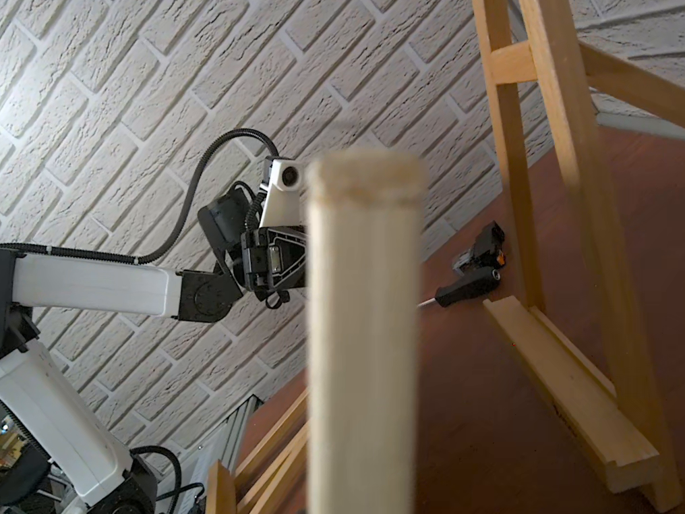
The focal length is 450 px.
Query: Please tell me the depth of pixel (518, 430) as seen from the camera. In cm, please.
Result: I'd say 36.4 cm.
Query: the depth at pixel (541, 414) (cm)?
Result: Maybe 35.9 cm.
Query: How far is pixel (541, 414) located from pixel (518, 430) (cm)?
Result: roughly 2.2 cm
